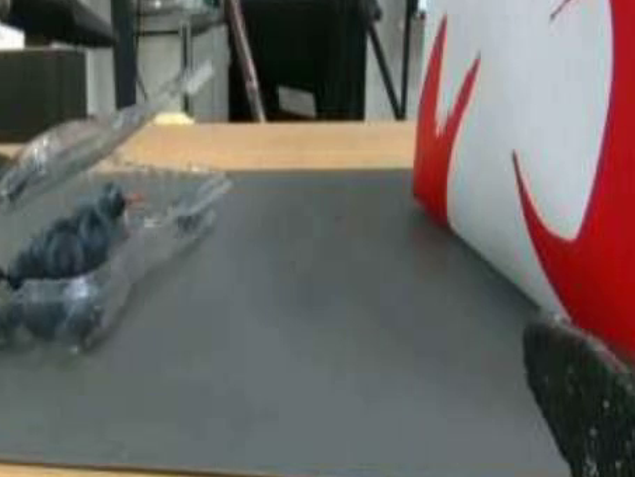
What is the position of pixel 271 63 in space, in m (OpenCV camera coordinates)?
(-0.194, -0.519, 2.767)

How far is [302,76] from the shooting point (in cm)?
271.5

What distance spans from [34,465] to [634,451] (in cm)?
18.4

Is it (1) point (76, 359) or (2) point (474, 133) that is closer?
(1) point (76, 359)

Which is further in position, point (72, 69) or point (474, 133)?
point (72, 69)

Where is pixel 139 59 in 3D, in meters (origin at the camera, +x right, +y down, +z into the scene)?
(-0.462, -0.349, 1.738)

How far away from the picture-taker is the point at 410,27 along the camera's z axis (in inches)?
103.70

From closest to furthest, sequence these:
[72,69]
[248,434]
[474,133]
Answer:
[248,434] → [474,133] → [72,69]

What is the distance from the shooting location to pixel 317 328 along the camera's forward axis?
324 mm

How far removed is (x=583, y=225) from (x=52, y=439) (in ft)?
0.700

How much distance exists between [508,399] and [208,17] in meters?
2.107

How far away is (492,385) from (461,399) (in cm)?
1.7

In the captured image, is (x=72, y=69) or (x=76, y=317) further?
(x=72, y=69)

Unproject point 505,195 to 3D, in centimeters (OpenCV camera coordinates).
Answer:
(8.8, -1.5, 35.6)

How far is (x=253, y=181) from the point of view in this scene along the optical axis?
56.8 centimetres

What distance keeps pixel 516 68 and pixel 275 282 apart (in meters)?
0.139

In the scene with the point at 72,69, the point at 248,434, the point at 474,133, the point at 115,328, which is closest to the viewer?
the point at 248,434

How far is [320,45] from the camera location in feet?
8.657

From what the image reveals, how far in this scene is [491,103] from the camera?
0.360 meters

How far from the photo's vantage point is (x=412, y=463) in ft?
0.759

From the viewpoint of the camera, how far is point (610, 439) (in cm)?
10.7

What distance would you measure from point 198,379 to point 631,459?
0.639ft

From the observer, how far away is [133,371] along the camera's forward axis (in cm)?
27.7
